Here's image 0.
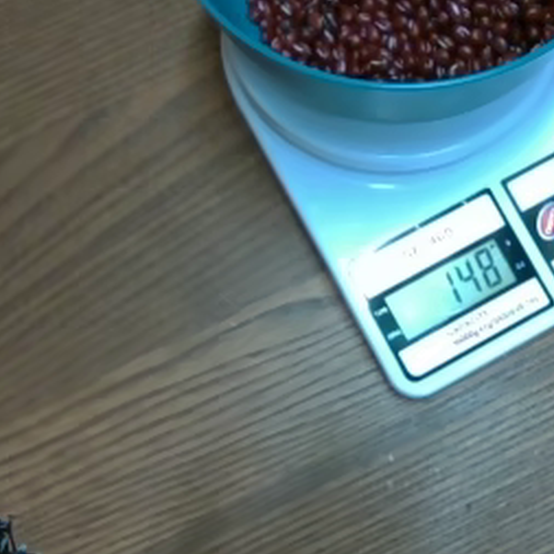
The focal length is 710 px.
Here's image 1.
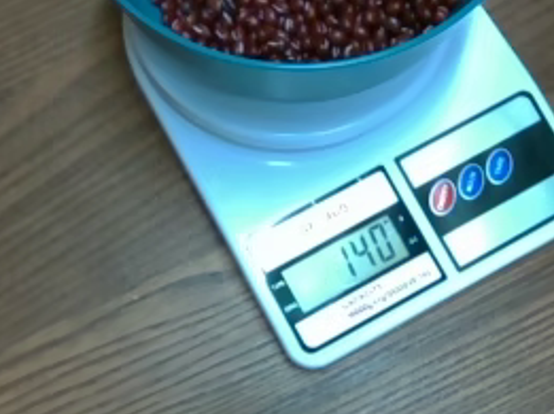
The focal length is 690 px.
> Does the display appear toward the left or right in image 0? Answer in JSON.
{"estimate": "right"}
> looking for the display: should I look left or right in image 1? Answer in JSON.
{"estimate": "right"}
